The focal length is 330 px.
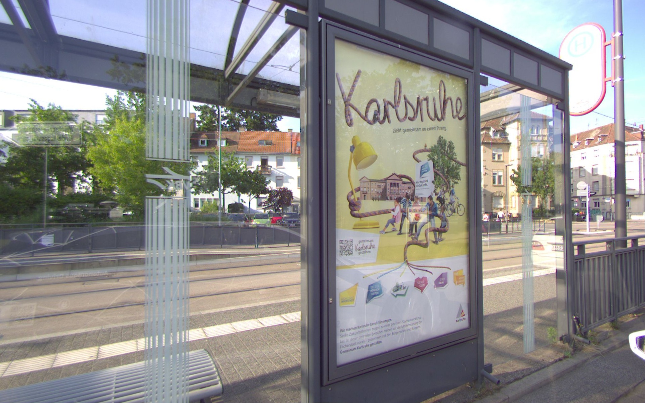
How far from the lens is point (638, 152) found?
62884 millimetres

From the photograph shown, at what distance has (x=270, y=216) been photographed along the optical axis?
1640mm

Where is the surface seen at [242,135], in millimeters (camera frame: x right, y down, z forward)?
(-13110, -10488, 52500)

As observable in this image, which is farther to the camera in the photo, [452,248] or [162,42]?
[452,248]

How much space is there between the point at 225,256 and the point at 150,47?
9.65m

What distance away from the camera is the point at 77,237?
10.7 meters

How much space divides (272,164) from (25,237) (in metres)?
12.3

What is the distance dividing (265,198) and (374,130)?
777 millimetres

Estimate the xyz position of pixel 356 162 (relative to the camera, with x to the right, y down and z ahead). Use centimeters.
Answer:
(18, -23, 192)

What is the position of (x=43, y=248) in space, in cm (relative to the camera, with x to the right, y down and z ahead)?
(-878, 132, 1032)

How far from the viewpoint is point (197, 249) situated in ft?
33.5

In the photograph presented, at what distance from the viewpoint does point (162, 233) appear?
39.5ft

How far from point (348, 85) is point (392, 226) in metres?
0.83

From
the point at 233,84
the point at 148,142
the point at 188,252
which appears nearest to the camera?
the point at 148,142

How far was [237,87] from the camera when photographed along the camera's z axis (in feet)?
5.16

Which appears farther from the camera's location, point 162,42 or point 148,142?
point 148,142

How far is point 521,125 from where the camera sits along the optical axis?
282 centimetres

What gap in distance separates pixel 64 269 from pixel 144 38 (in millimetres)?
9362

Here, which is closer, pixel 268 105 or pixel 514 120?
pixel 514 120

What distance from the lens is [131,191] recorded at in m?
1.33

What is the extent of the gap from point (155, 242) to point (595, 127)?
8985 centimetres

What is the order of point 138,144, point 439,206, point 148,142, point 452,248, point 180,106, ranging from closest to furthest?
point 138,144, point 148,142, point 180,106, point 439,206, point 452,248

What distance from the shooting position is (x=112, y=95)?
1.26 metres
